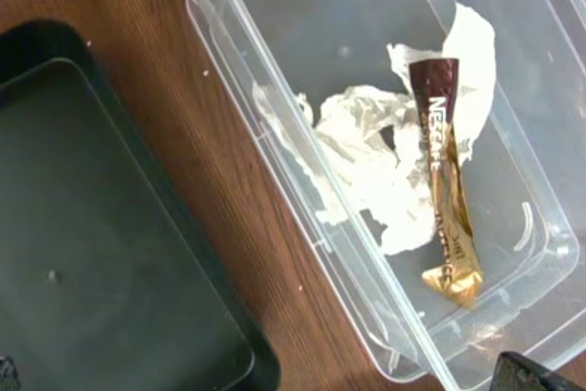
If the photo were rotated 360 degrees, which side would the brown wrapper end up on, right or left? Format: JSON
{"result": "right"}
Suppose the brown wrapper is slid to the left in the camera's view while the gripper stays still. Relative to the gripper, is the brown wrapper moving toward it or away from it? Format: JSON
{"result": "toward it"}
